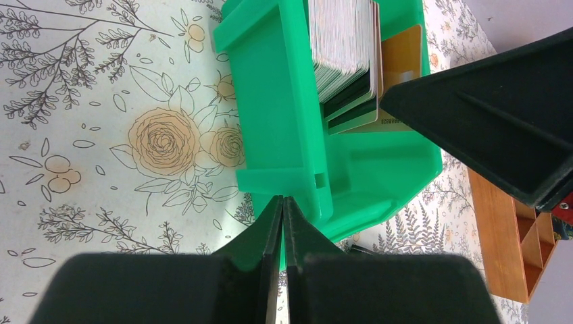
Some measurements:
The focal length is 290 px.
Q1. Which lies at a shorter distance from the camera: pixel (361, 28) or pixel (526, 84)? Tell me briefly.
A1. Should be pixel (526, 84).

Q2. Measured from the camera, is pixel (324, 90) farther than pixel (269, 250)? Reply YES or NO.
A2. YES.

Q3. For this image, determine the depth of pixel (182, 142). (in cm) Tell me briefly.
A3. About 17.3 centimeters from the camera.

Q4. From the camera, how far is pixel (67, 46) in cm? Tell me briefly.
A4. Around 14.1 centimeters.

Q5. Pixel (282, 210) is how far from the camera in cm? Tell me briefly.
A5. Its depth is about 12.3 centimeters.

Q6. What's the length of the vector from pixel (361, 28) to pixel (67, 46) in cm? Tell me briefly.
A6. About 14.8 centimeters, straight-line.

